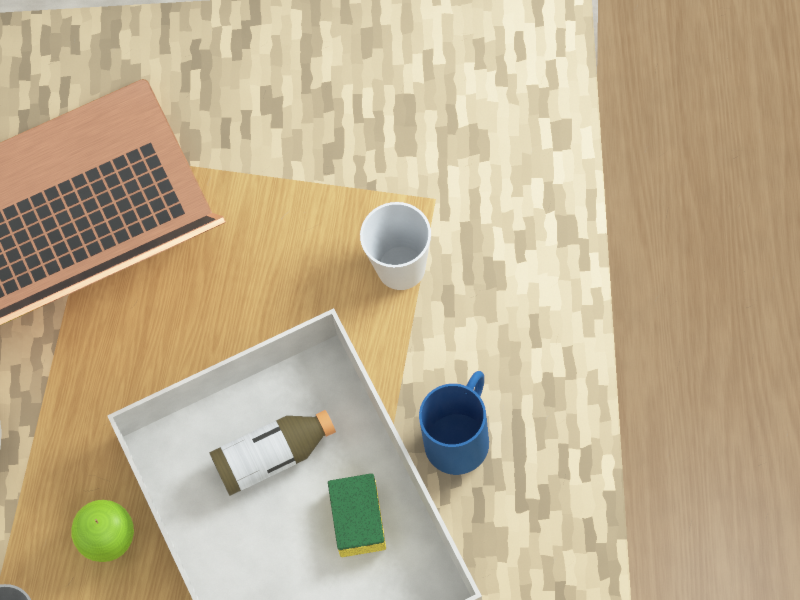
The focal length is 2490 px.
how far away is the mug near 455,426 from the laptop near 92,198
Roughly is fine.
About 2 ft
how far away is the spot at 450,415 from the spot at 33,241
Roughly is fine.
About 2 ft
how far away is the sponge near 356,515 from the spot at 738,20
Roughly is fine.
About 5 ft
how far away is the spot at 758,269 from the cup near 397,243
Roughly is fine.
About 3 ft
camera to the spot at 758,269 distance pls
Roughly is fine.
About 13 ft
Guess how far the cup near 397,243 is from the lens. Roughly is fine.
About 10 ft
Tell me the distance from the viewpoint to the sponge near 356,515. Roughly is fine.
About 10 ft
